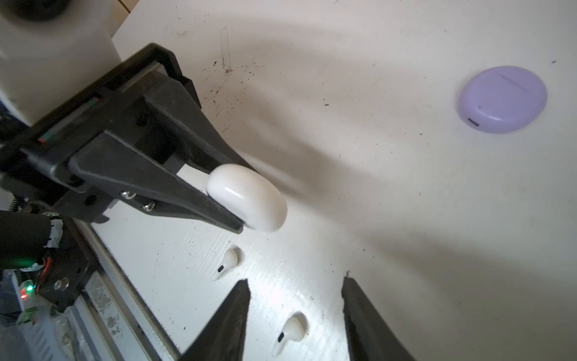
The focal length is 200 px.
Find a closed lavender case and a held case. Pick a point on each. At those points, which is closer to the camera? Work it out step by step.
Closed lavender case: at (502, 98), depth ≈ 15.1 cm
Held case: at (249, 199), depth ≈ 9.9 cm
Compare the depths: 9.9 < 15.1
Closer to the camera: held case
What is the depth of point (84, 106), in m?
0.101
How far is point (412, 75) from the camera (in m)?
0.193
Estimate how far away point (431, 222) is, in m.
0.155
